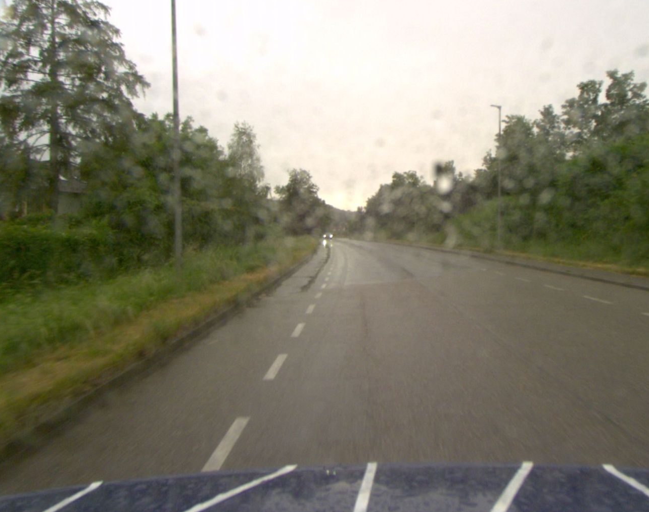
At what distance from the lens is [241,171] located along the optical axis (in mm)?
35824

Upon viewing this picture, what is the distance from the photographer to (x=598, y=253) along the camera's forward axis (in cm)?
1582

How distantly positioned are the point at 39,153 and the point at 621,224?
22.9 meters

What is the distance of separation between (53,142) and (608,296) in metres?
19.0

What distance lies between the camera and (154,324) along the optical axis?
7.71 metres

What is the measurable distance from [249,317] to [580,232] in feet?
53.8

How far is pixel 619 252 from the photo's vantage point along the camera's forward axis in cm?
1514

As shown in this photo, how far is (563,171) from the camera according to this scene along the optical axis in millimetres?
24045

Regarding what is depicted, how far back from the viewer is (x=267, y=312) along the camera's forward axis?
10.1 m

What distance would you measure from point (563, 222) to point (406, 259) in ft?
26.1

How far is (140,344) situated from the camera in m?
6.31

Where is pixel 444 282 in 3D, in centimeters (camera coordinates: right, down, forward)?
(368, 78, 1366)

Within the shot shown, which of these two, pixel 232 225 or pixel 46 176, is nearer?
pixel 46 176

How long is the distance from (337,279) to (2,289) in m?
9.01

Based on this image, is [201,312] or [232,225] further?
[232,225]

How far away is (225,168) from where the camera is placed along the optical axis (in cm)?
3579

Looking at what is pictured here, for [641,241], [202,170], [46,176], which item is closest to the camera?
[641,241]

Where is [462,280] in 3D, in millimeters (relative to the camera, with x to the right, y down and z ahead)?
(4280, 744, 13768)

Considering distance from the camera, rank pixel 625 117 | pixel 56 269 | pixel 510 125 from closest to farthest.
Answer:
pixel 56 269 → pixel 510 125 → pixel 625 117

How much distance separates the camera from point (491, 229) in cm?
3239

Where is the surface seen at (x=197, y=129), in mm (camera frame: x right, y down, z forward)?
(-11979, -12375, 45770)

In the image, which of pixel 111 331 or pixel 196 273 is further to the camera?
pixel 196 273

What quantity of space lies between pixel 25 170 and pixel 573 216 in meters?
21.2
